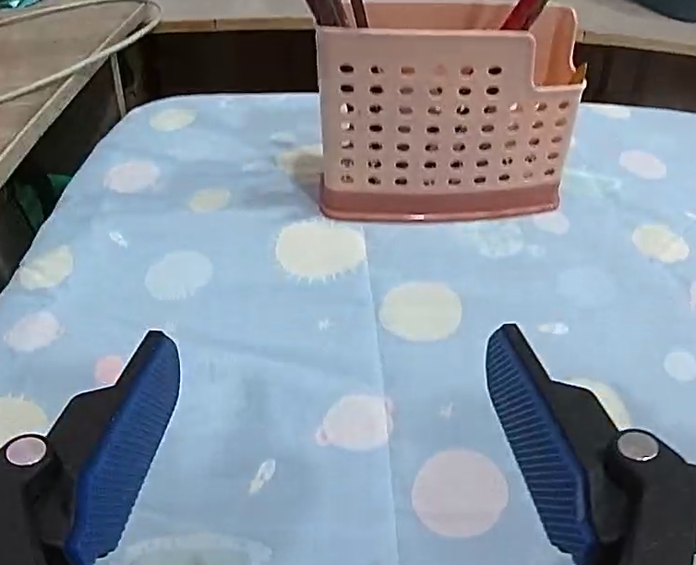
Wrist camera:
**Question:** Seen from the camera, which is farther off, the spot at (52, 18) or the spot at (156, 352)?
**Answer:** the spot at (52, 18)

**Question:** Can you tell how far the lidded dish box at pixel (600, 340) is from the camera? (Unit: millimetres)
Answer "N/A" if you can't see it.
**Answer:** N/A

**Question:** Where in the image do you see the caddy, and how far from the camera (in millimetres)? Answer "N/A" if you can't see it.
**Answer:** (446, 117), 355 mm

